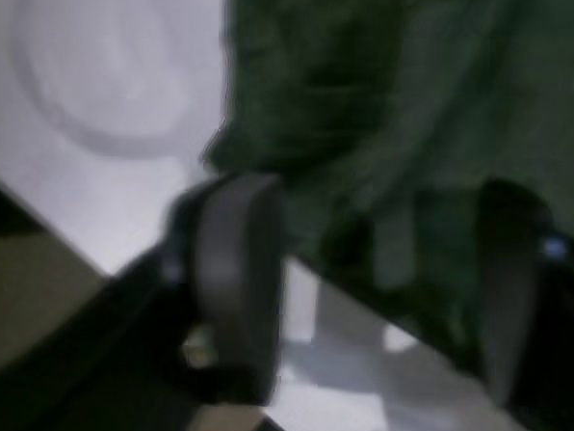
(1) is the spot at pixel column 285, row 112 nearer to camera compared to the spot at pixel column 86, row 119
Options: No | Yes
Solution: Yes
(2) is the spot at pixel column 466, row 60 nearer to camera compared to the spot at pixel column 156, row 163
Options: Yes | No
Solution: Yes
(3) Quick one: depth of the spot at pixel column 458, row 100?
Options: 8 in | 13 in
Solution: 8 in
(4) Please report the distance between the lens and the spot at pixel column 326, row 18.
Options: 31 in | 58 in | 16 in | 9 in
Solution: 9 in
(5) For this image, is the spot at pixel column 400, row 235 less than 4 in away from the camera?
Options: Yes | No
Solution: No
